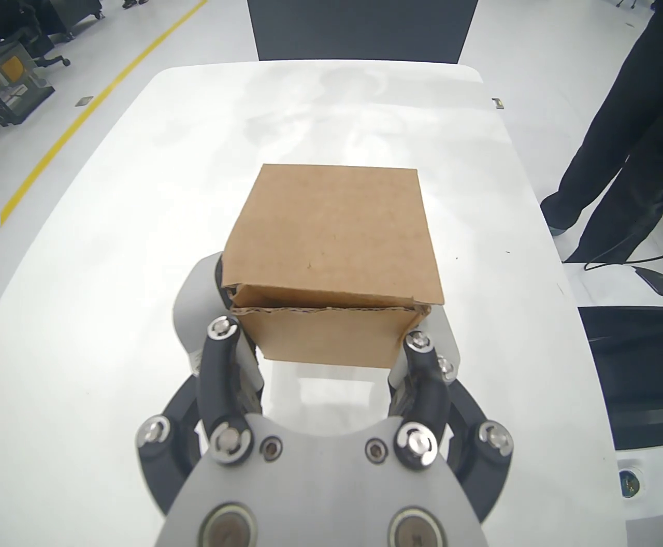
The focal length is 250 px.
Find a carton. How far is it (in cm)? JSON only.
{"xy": [331, 238], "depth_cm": 9.6}
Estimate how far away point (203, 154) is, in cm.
33.0
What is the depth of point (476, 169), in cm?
29.6
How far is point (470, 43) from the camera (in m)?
2.01
